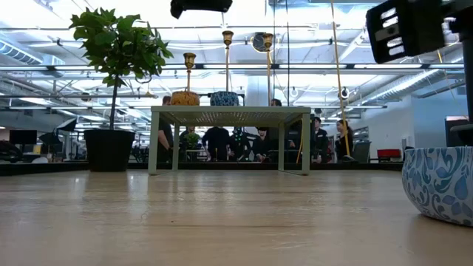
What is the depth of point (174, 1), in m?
0.44
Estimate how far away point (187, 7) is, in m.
0.42
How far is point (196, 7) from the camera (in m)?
0.42
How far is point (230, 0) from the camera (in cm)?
40.0
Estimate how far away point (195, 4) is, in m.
0.41
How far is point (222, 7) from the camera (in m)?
0.42
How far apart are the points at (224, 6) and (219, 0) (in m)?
0.03
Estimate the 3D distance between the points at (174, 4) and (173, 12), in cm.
1.8
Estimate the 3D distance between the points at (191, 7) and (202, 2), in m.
0.02
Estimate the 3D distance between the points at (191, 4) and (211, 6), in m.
0.04
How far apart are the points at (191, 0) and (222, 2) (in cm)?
5.9
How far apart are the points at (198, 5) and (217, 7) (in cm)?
3.3
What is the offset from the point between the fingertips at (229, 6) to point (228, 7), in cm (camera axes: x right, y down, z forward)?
-0.3, -0.3, 0.8
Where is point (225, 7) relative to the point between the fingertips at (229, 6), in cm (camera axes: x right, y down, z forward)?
-0.7, -0.1, 0.7
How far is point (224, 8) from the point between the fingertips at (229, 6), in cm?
1.1
